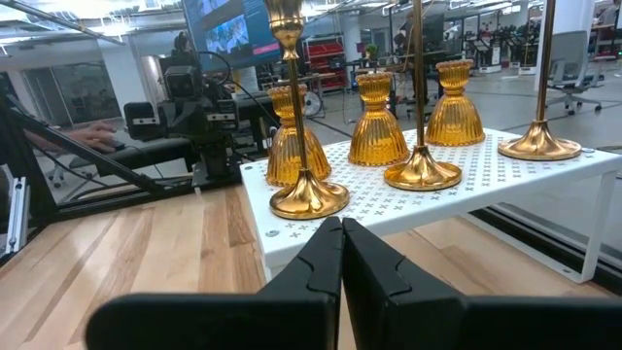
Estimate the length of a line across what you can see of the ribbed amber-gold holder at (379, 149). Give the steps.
Physical size: about 10.0 cm
Edge pixels: (369, 73), (379, 164)
Apparent size = sqrt((379 - 369)^2 + (164 - 73)^2) = 92 px
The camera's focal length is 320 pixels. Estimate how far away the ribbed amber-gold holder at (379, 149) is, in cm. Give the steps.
Depth = focal length * physical size / apparent size = 320 * 10.0 / 92 = 34.8 cm
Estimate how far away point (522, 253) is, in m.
0.380
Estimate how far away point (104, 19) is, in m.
4.188
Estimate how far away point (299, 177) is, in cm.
25.6
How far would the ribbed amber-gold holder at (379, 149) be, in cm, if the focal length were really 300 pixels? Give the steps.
Depth = focal length * physical size / apparent size = 300 * 10.0 / 92 = 32.6 cm
